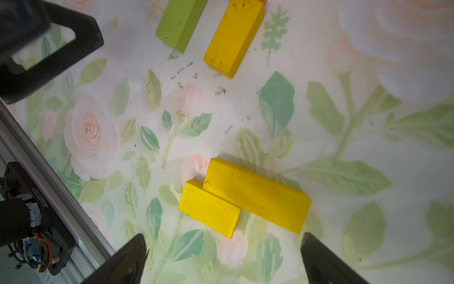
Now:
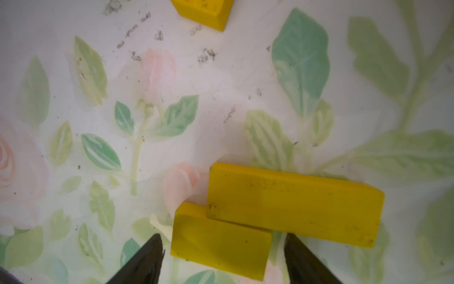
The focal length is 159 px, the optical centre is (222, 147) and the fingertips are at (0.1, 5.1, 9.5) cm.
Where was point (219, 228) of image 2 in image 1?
[209, 198]
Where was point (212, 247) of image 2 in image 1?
[203, 209]
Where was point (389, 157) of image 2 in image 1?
[328, 174]
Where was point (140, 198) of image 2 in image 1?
[166, 172]
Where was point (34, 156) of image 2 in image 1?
[111, 134]
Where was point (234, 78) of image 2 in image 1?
[234, 107]
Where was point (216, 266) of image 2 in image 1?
[204, 222]
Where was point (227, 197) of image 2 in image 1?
[217, 178]
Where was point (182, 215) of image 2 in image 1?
[189, 185]
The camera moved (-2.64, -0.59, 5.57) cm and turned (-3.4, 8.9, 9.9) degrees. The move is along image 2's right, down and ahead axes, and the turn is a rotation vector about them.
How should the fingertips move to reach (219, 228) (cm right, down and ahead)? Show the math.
In image 1: (209, 198)
Lens distortion: small
Without the rotation = (209, 198) rotated by (3.4, -8.9, -9.9) degrees = (192, 192)
Parallax in y = 192 - 228 = -36 px
Pixels from centre = 192 - 147 = 45 px
Depth = (focal length * move down - pixels from centre * move ahead) / parallax = (159 * (-0.59) - 45 * 5.57) / (-36) = (-93.81 - 250.65) / (-36) = -344.46 / (-36) = 9.6 cm
Right of the camera ≈ -0.2 cm
Down from the camera ≈ 4.5 cm
Offset = (right, down, depth) - fingertips = (-0.2, 4.5, 9.6) - (0.1, 5.1, 9.5) = (-0.3, -0.6, 0.1) cm
Would the fingertips close on that exact spot? yes
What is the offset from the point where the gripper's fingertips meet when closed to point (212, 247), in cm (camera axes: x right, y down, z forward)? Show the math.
In image 1: (203, 209)
Lens distortion: small
Without the rotation = (203, 209) rotated by (3.4, -8.9, -9.9) degrees = (188, 204)
Parallax in y = 204 - 247 = -43 px
Pixels from centre = 204 - 147 = 57 px
Depth = (focal length * move down - pixels from centre * move ahead) / parallax = (159 * (-0.59) - 57 * 5.57) / (-43) = (-93.81 - 317.49) / (-43) = -411.3 / (-43) = 9.6 cm
Right of the camera ≈ -0.6 cm
Down from the camera ≈ 5.6 cm
Offset = (right, down, depth) - fingertips = (-0.6, 5.6, 9.6) - (0.1, 5.1, 9.5) = (-0.7, 0.5, 0.1) cm
Would the fingertips close on that exact spot? yes
